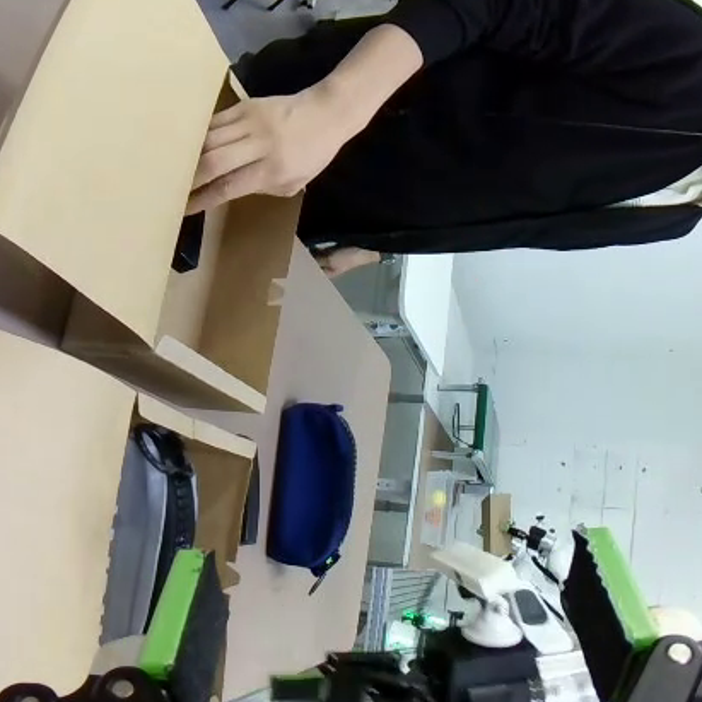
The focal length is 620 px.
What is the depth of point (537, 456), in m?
3.989
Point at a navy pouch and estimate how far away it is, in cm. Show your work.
Location: (318, 451)
Opposite edges: (305, 565), (322, 405)
Apparent size = sqrt((322 - 305)**2 + (565 - 405)**2) = 161 px
True size ~ 21.1 cm
Distance from the camera = focal length * true size / apparent size = 620 * 21.1 / 161 = 81.3 cm
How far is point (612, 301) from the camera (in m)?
3.393
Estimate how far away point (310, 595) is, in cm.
92.5
